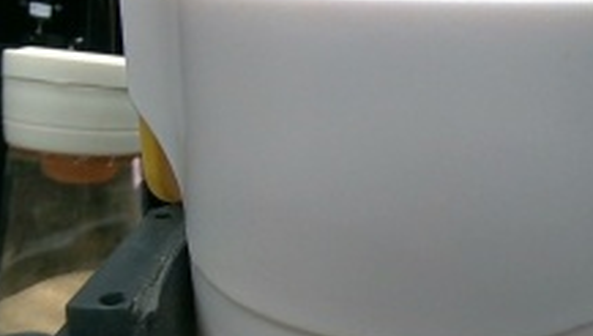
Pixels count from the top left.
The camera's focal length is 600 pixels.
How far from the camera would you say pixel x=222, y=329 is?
7.2 centimeters
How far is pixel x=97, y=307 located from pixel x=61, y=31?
140.0 centimeters
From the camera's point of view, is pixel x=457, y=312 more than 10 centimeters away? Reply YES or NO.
NO
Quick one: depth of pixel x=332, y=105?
5.5 centimeters
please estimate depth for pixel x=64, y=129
22.3 centimeters
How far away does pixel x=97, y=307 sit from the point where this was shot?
6.9 centimeters
